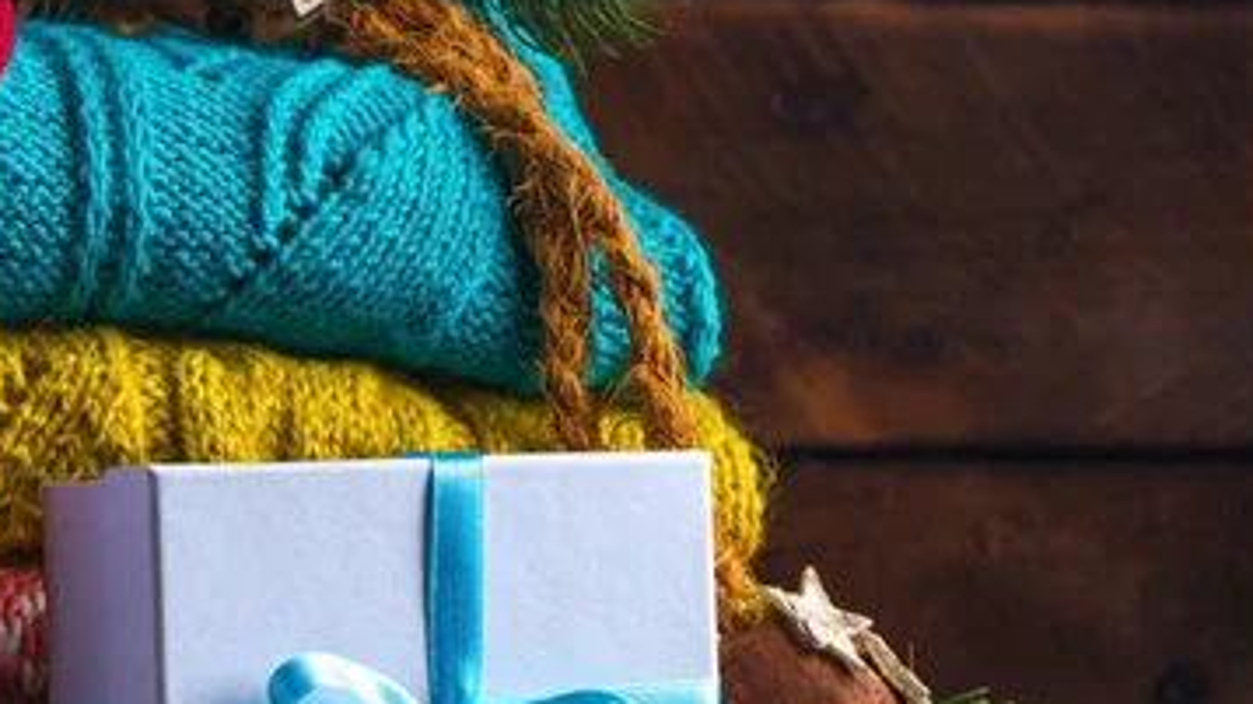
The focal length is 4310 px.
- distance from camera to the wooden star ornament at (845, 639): 90.7 centimetres.
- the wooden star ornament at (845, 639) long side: 4.2 centimetres.
